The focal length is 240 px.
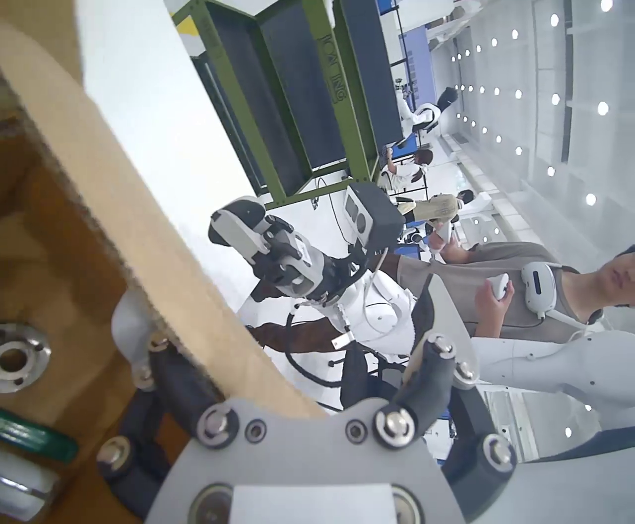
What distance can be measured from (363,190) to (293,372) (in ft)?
5.412

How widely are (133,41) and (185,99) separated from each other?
0.311 ft

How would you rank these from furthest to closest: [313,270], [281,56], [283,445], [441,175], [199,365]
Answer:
[441,175]
[281,56]
[313,270]
[199,365]
[283,445]

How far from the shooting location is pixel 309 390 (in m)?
1.794

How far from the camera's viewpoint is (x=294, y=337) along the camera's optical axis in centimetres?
107.1

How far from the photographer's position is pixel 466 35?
15.089 ft

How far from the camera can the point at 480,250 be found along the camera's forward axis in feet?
3.050

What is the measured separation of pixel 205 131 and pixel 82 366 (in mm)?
384

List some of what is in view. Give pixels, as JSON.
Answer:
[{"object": "metal disc", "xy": [15, 355]}]

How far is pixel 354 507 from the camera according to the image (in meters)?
0.044

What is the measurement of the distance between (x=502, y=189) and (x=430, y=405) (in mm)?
6375

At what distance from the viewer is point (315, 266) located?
25.0 centimetres

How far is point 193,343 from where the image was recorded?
0.259 feet

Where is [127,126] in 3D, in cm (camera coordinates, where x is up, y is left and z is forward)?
(17.7, 23.4, 28.9)

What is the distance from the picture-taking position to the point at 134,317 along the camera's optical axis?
0.083 m

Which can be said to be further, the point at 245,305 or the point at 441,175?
the point at 441,175

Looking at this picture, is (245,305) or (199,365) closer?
(199,365)

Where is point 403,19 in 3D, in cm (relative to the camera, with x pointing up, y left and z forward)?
(457.9, -176.9, 406.5)
